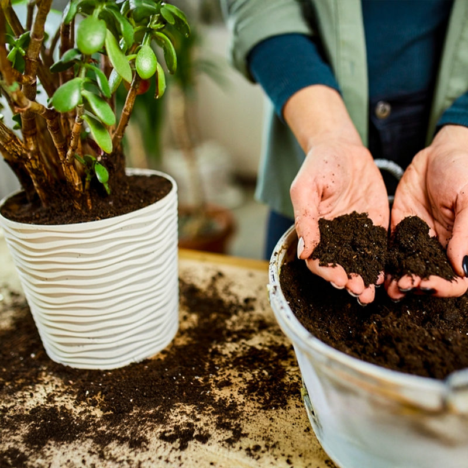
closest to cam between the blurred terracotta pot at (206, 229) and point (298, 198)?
point (298, 198)
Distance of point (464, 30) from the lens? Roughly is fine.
approx. 78 cm
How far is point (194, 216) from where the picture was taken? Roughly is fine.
approx. 155 cm
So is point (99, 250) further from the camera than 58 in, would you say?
no
